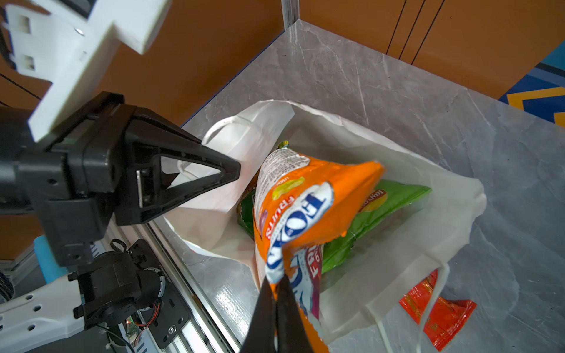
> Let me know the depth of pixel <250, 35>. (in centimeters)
62.1
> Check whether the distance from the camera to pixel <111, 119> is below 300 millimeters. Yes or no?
yes
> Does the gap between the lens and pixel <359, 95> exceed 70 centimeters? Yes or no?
no
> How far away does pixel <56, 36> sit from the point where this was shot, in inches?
3.7
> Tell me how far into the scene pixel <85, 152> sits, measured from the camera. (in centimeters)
8.9
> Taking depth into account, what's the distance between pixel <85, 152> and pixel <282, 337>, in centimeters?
10.7
